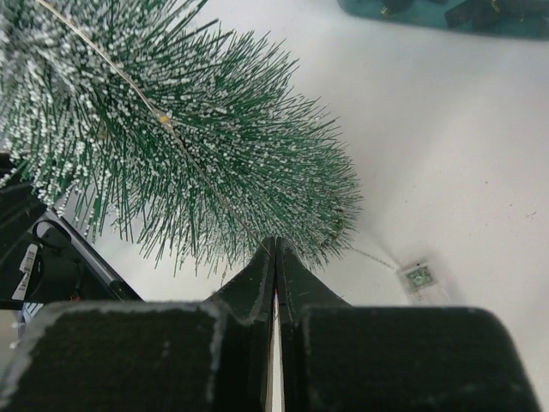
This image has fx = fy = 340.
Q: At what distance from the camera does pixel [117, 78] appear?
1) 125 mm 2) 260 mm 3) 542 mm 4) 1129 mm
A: 1
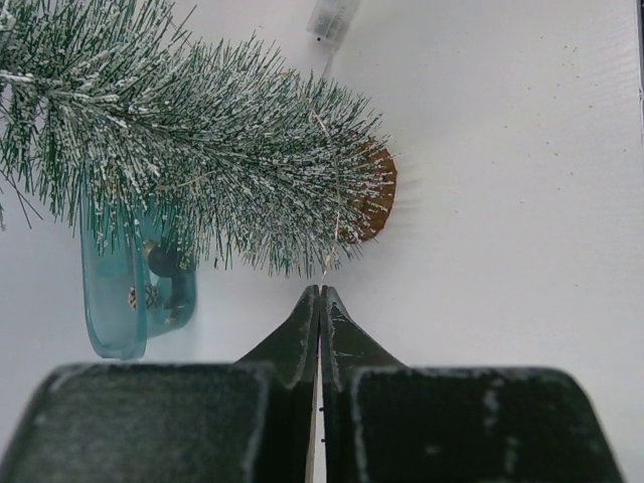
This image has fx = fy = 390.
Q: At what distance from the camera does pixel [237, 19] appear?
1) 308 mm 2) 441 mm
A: 2
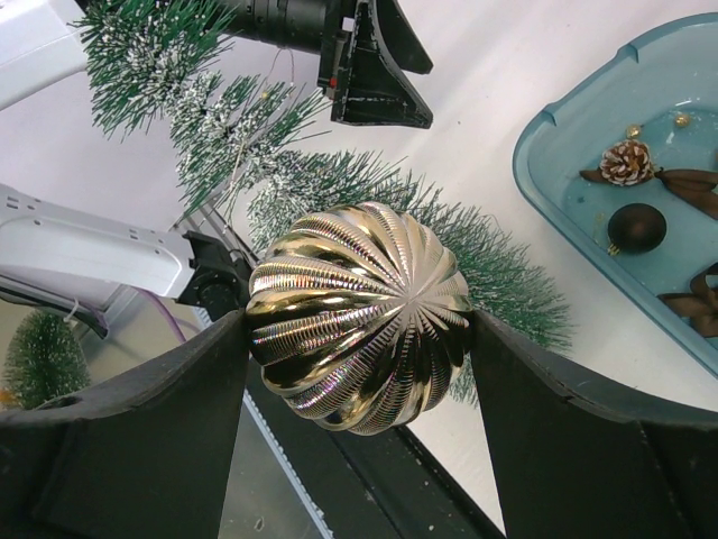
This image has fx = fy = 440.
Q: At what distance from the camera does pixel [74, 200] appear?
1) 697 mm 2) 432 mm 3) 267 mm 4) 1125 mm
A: 1
